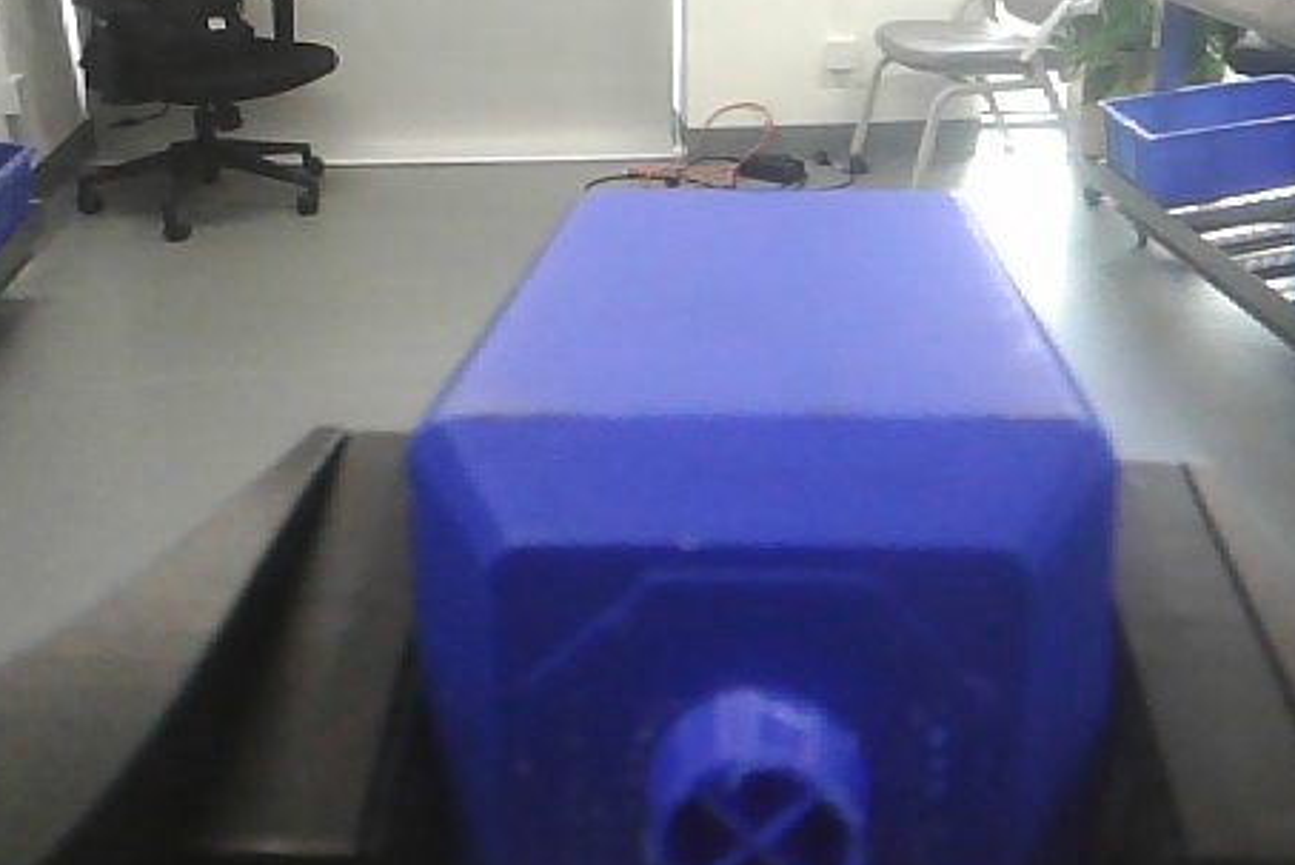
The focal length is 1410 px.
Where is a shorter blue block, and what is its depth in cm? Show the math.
Location: (760, 449)
Endpoints: (415, 586), (1111, 586)
Span in the image = 1111 − 415 = 696 px
Actual span ≈ 3.9 cm
Distance = focal length × actual span ÷ span in the image = 1410 × 3.9 ÷ 696 = 7.9 cm
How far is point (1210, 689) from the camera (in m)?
0.078
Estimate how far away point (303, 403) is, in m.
2.464
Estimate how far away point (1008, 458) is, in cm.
7.7
